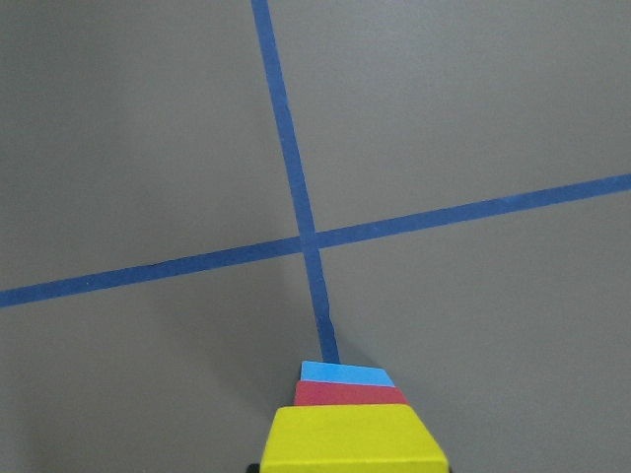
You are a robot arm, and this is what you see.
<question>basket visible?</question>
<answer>no</answer>
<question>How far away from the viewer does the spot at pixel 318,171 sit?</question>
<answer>28.1 centimetres</answer>
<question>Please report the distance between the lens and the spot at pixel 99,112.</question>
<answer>28.1 centimetres</answer>
